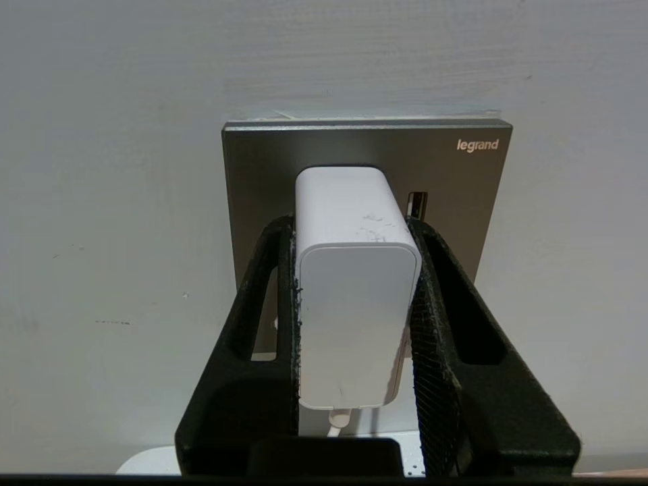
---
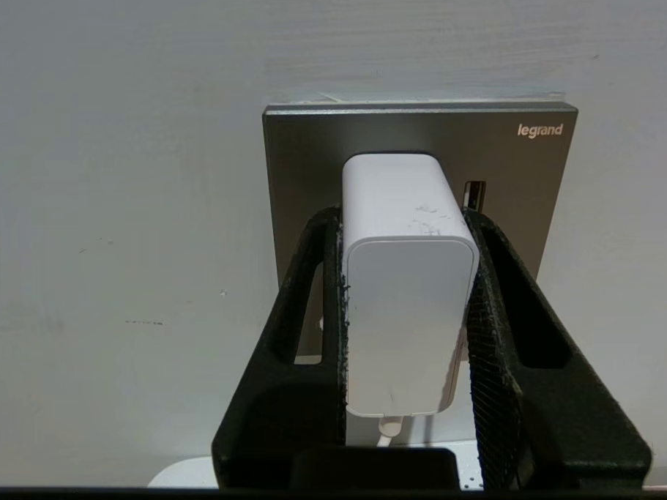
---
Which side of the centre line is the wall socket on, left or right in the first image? Right.
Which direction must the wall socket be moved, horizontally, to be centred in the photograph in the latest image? Left.
